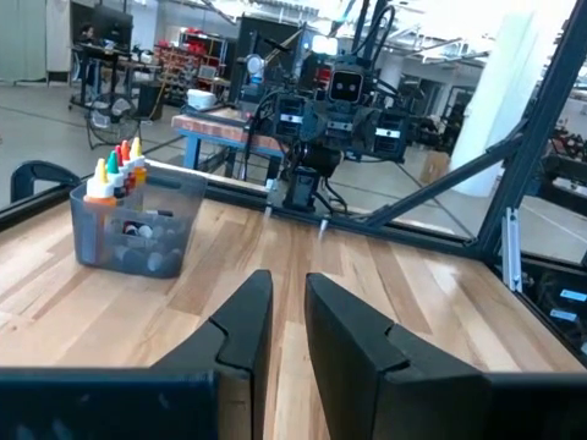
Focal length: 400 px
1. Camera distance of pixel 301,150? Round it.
~72 centimetres
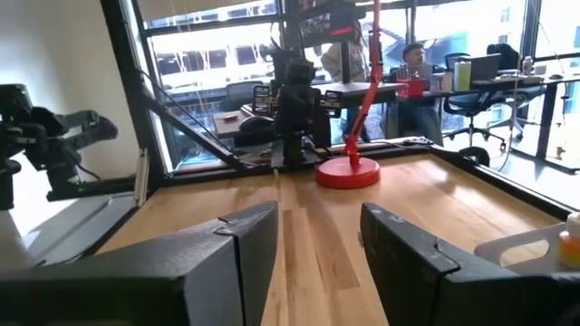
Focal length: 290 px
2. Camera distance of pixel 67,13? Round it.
~231 centimetres
